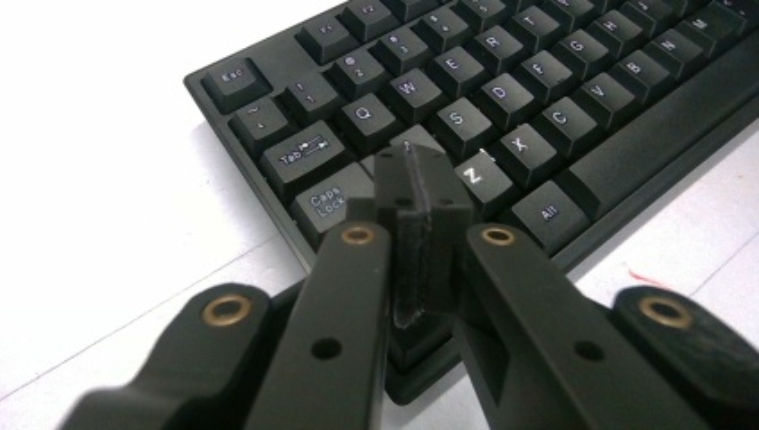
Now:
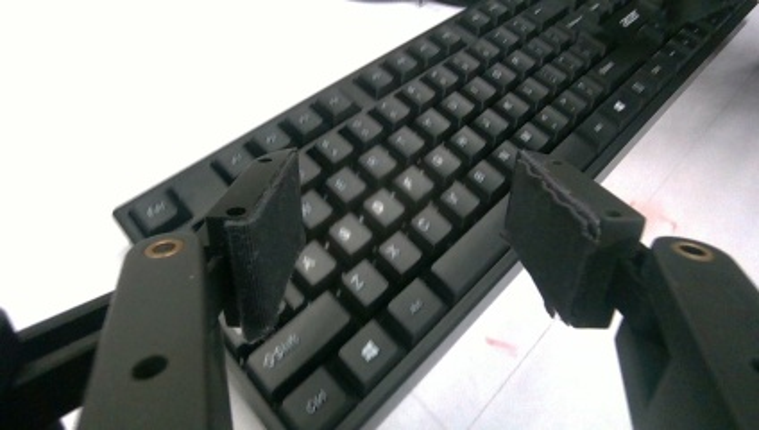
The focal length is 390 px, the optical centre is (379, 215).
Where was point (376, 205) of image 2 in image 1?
[498, 90]
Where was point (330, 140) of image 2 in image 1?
[439, 16]
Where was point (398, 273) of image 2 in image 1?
[526, 169]
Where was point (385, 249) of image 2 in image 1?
[510, 141]
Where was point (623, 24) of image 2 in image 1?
out of view
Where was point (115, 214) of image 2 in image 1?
[186, 80]
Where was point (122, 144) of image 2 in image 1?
[197, 23]
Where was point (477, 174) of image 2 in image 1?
[630, 64]
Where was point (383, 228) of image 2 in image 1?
[507, 117]
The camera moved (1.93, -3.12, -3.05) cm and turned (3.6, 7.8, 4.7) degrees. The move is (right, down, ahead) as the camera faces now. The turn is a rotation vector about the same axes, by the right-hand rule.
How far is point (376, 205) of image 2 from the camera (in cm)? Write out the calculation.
Match in image 1: (498, 90)
Lens distortion: small
Corrected for the turn = (498, 90) rotated by (-3.6, -7.8, -4.7) degrees = (431, 113)
Disparity in y = 113 - 205 = -92 px
Pixels from centre = 113 - 215 = -102 px
Depth = (focal length × move down - pixels from centre × move ahead) / disparity = (390 × (-3.12) - (-102) × (-3.05)) / (-92) = (-1216.8 - 311.1) / (-92) = -1527.9 / (-92) = 16.6 cm
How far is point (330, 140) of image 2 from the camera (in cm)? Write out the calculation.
Match in image 1: (439, 16)
Lens distortion: small
Corrected for the turn = (439, 16) rotated by (-3.6, -7.8, -4.7) degrees = (370, 46)
Disparity in y = 46 - 140 = -94 px
Pixels from centre = 46 - 215 = -169 px
Depth = (focal length × move down - pixels from centre × move ahead) / disparity = (390 × (-3.12) - (-169) × (-3.05)) / (-94) = (-1216.8 - 515.45) / (-94) = -1732.25 / (-94) = 18.4 cm
